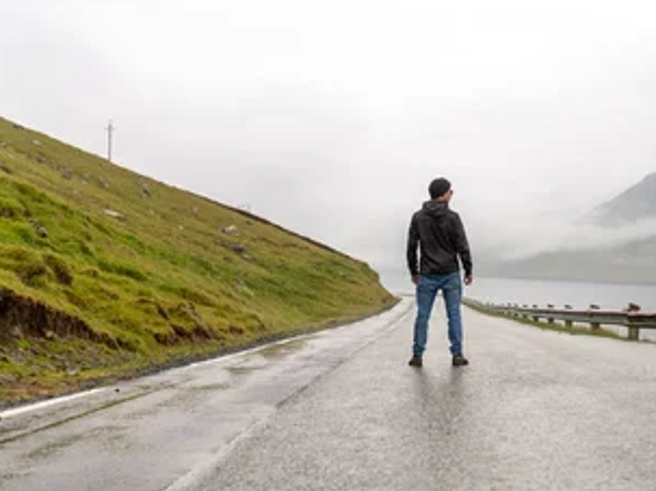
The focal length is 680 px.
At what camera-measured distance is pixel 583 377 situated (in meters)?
7.40

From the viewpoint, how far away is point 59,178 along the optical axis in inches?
1936

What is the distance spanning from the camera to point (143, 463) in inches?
161

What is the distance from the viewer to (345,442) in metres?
4.37

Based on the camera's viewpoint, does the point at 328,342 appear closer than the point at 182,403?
No

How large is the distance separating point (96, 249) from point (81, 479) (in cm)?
2138

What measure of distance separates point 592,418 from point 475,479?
2.00 meters

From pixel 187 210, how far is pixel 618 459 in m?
67.9

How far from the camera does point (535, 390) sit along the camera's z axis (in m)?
6.43

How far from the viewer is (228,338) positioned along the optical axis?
20.3 m

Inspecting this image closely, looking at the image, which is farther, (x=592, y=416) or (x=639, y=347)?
(x=639, y=347)

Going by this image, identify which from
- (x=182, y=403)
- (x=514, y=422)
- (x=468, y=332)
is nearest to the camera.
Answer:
(x=514, y=422)

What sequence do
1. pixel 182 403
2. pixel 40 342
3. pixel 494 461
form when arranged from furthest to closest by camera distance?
pixel 40 342 → pixel 182 403 → pixel 494 461

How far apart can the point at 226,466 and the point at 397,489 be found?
110 cm

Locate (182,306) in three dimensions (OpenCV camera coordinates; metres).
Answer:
(-3.99, 1.75, 19.93)

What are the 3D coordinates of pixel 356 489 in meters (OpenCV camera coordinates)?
(0.14, 1.19, 3.25)

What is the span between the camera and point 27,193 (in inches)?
1054

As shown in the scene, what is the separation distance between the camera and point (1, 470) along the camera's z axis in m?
4.13

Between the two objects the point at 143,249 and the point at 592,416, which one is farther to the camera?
the point at 143,249

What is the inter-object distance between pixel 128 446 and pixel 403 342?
10535 millimetres

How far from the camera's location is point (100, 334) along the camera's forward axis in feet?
46.2

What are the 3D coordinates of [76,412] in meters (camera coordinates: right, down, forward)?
(-2.20, 1.50, 6.39)

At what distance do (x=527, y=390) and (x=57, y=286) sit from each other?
39.0 feet
